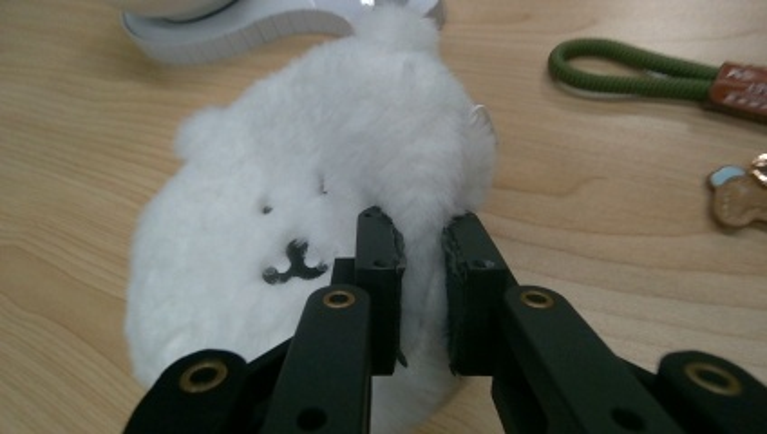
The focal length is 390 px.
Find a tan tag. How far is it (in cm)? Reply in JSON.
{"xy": [738, 89], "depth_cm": 14.9}
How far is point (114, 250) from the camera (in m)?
0.189
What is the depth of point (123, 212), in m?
0.201
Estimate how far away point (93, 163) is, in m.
0.226
